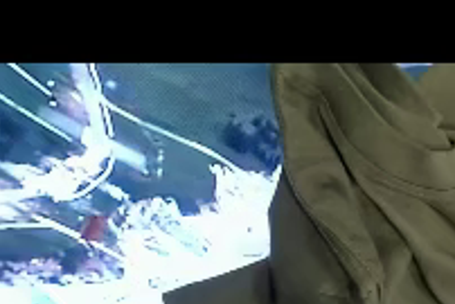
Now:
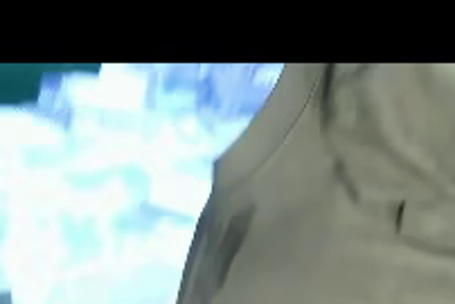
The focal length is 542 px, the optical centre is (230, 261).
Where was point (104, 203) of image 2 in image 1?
out of view
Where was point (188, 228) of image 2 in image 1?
out of view
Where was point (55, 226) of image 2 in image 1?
out of view
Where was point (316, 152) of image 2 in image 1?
out of view
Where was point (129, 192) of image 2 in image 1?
out of view
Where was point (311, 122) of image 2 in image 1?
out of view
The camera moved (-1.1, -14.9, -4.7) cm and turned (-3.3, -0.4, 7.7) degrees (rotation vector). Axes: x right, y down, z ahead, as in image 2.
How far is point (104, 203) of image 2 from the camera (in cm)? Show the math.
In image 1: out of view, so can't triangulate
Estimated depth ~ 30.8 cm
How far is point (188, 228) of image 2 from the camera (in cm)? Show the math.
In image 1: out of view, so can't triangulate
Estimated depth ~ 33.1 cm
